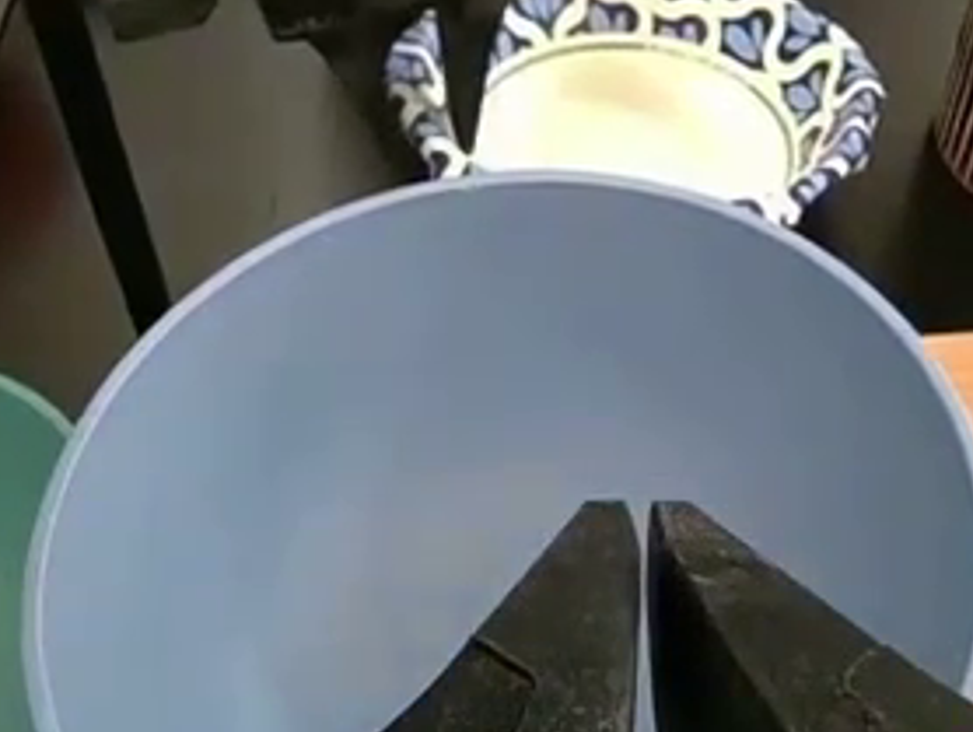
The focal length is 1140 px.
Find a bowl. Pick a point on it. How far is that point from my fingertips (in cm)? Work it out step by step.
Where the fingertips would meet: at (657, 574), depth ≈ 10.9 cm
Bowl: at (509, 344), depth ≈ 23.6 cm
Ahead = object depth - fingertip depth = 23.6 - 10.9 = 12.7 cm
Right of the fingertips ≈ -1.8 cm
Down from the fingertips ≈ -2.6 cm
Straight-line distance = sqrt(ahead^2 + right^2 + down^2) = sqrt(12.7^2 + (-1.8)^2 + (-2.6)^2) = 13.1 cm
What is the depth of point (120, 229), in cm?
26.5
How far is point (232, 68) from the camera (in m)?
0.481
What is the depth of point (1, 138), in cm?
44.5
